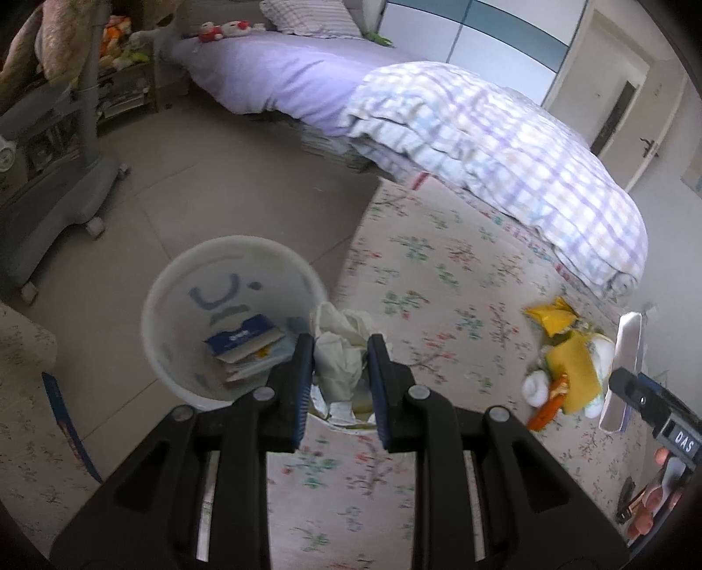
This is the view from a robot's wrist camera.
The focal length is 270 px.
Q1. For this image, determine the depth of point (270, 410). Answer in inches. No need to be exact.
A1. The depth is 3 inches.

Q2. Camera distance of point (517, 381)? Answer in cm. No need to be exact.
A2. Roughly 24 centimeters.

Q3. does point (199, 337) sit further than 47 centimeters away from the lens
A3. No.

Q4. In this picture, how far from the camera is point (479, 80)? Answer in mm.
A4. Roughly 426 millimeters.

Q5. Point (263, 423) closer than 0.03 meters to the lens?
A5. No.

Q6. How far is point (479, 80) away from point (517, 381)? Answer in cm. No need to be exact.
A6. Somewhere around 60 centimeters.

